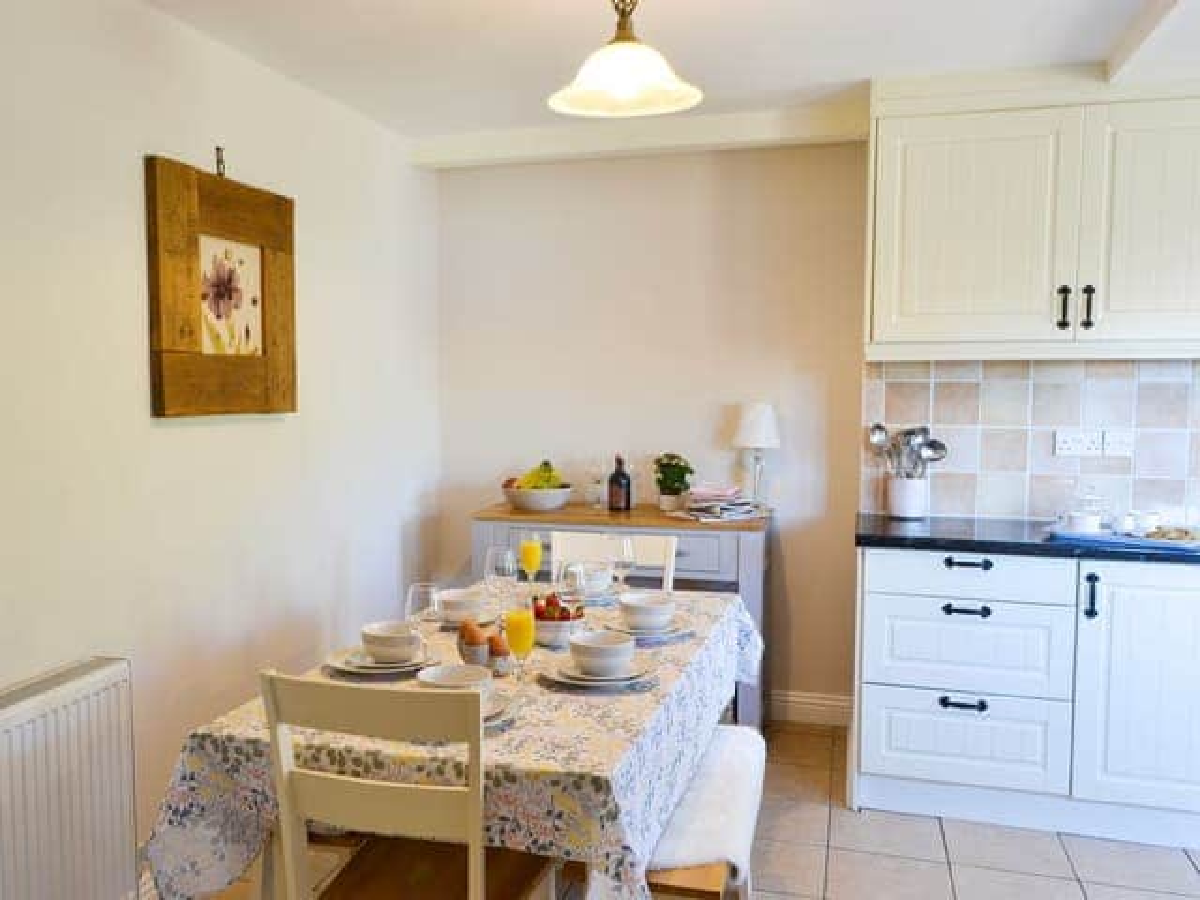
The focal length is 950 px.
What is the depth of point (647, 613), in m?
2.205
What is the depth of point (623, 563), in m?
2.699
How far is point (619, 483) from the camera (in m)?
3.725
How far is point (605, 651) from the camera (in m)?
1.896
